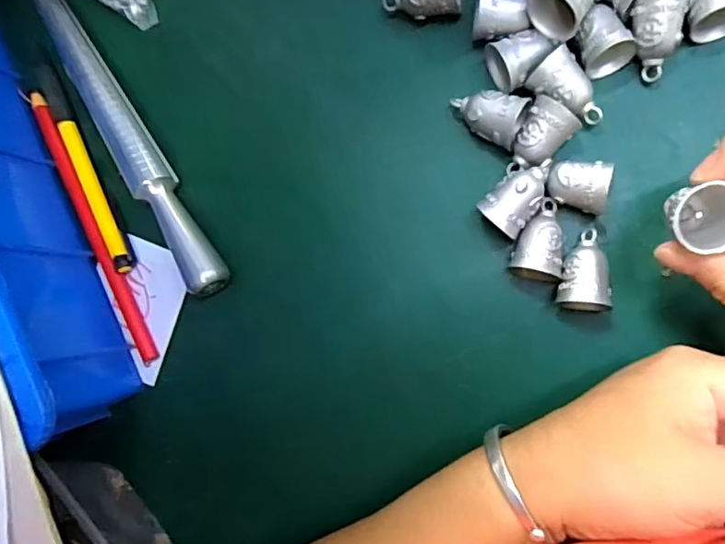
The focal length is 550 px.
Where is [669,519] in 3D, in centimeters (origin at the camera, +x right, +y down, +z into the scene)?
(10.0, 8.0, 17.1)

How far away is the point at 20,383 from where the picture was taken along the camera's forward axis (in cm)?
22.9

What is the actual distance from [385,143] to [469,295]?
91 mm

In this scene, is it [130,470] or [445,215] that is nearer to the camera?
[445,215]

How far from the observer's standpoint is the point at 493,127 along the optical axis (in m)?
0.26

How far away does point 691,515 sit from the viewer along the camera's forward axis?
17.0cm

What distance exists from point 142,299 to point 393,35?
0.637 ft

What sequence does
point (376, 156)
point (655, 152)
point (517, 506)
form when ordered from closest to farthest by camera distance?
point (517, 506), point (655, 152), point (376, 156)

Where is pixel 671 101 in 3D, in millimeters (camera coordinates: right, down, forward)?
(147, -81, 256)

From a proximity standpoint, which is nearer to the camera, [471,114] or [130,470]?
[471,114]

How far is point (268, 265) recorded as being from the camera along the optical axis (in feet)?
1.01

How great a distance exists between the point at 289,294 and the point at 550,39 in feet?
0.60

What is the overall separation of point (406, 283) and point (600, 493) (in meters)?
0.14

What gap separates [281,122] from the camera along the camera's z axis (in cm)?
30.5

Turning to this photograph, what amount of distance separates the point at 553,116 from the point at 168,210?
196 mm

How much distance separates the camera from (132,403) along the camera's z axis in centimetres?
31.1

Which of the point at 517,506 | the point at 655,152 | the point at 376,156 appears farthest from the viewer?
the point at 376,156

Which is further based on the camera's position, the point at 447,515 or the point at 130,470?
the point at 130,470

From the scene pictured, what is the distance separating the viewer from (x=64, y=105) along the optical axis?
321 millimetres

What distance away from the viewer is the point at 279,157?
30.5cm

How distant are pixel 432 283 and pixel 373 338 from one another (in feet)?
0.15

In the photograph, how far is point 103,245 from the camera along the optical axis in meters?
0.31

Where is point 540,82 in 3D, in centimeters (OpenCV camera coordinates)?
(8.2, -8.7, 25.4)
